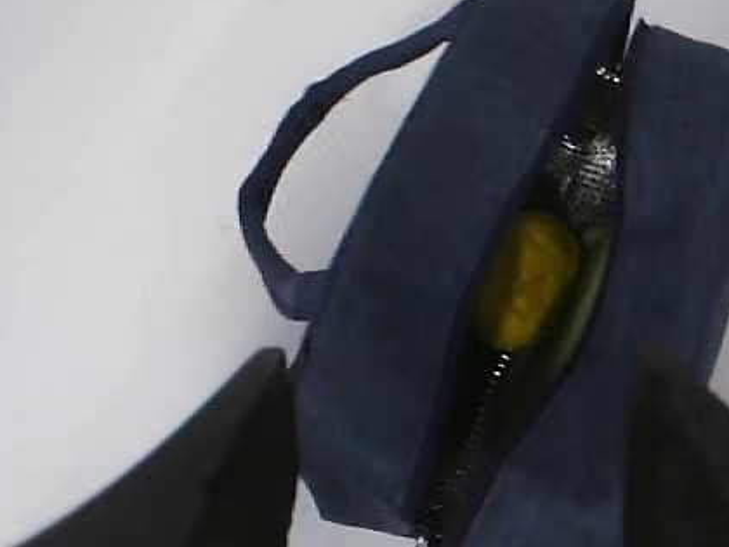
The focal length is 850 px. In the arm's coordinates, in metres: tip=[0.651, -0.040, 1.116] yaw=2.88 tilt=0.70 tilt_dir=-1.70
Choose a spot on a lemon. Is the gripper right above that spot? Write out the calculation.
Lemon: at (526, 275)
Going straight down, the gripper lands at: (497, 432)
Error right in the image ≈ 0.011 m
Error up in the image ≈ 0.069 m
Image right, in the arm's axes = (cos(yaw), sin(yaw)) = (cos(2.88), sin(2.88)) = (-0.966, 0.259)
Image up, in the arm's axes = (-sin(yaw), cos(yaw)) = (-0.259, -0.966)
Move = error right × image right + error up × image up = 0.011 × (-0.966, 0.259) + 0.069 × (-0.259, -0.966) = (-0.028, -0.064) m
Goal = tip + move = (0.651, -0.040) + (-0.028, -0.064) = (0.623, -0.104) m
Distance to move = √((-0.028)² + (-0.064)²) = 0.070 m
Lined up (within 0.02 m)? 0.070 ≥ 0.02, so no
